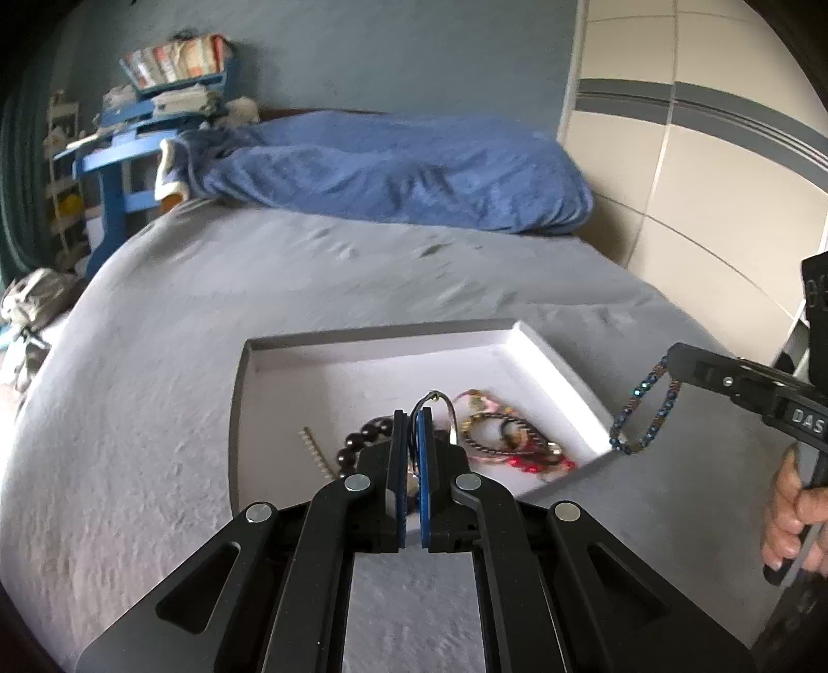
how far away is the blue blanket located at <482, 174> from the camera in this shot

0.890 m

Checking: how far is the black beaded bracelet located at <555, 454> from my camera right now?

0.239 m

